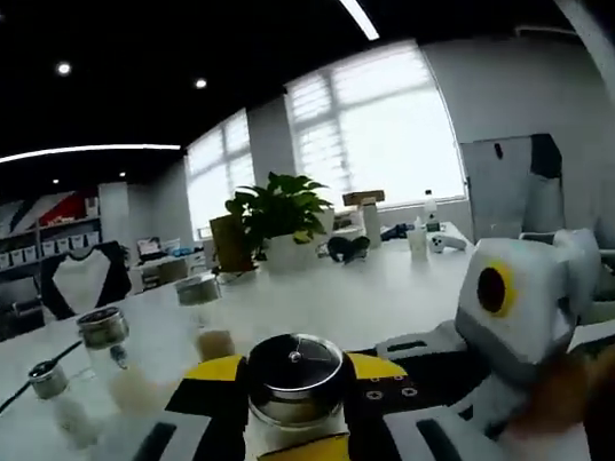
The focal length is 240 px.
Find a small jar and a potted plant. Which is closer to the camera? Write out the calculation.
Small jar: pixel (199, 293), depth: about 25.8 cm
Potted plant: pixel (278, 213), depth: about 84.3 cm
Compare the depths: 25.8 < 84.3
Answer: small jar
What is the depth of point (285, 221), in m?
0.851
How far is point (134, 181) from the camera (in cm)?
425.8
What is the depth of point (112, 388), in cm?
14.7
